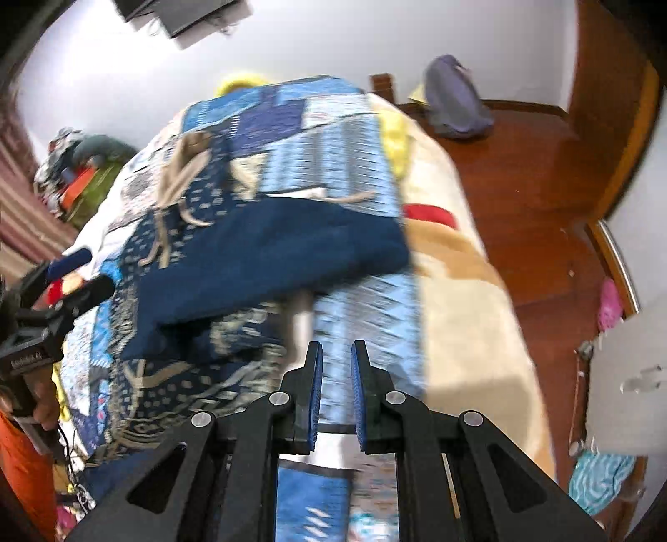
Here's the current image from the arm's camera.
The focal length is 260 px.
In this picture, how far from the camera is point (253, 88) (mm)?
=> 534 millimetres
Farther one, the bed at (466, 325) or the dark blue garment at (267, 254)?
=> The dark blue garment
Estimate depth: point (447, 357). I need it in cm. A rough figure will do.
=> 17 centimetres
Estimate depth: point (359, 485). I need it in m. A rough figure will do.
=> 0.13 metres
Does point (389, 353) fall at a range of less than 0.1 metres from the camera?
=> No
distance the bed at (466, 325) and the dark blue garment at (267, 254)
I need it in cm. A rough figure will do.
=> 18 centimetres
